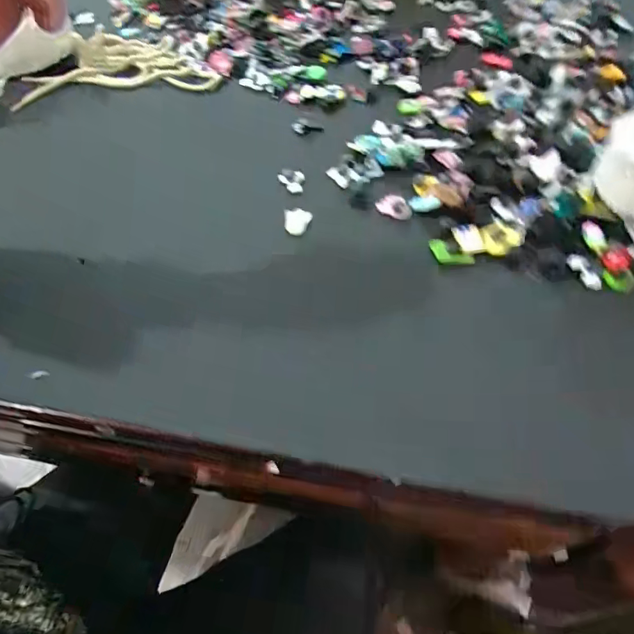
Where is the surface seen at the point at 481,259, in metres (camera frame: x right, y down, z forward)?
(0.128, -0.045, 0.363)

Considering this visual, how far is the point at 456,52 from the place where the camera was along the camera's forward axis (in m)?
0.555

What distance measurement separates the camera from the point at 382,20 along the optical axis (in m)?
0.651

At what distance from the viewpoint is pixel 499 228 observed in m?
0.371

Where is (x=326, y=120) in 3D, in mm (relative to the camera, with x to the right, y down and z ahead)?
(10, -215, 509)

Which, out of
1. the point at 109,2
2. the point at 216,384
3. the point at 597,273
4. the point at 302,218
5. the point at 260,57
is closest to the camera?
the point at 597,273

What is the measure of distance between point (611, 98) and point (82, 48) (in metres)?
0.624

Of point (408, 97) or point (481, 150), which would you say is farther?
point (408, 97)

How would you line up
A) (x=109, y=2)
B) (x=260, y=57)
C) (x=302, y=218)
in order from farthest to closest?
(x=109, y=2), (x=260, y=57), (x=302, y=218)

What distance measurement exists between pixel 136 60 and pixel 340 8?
0.932 feet

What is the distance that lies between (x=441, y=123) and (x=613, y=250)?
21.5 cm

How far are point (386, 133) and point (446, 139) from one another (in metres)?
0.061

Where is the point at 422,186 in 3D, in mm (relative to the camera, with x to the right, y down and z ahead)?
(93, -116, 412)

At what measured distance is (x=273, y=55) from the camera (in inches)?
23.16

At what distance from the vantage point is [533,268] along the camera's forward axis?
356 mm

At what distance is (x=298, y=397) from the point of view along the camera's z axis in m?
0.492

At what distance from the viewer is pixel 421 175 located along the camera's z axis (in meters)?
0.415

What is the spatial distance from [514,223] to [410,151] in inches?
4.67

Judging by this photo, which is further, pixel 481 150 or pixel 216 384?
pixel 216 384

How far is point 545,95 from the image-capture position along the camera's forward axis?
482 millimetres

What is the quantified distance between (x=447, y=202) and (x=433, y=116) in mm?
138

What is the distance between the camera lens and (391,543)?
0.538 metres

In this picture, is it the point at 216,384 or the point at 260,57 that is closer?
the point at 216,384
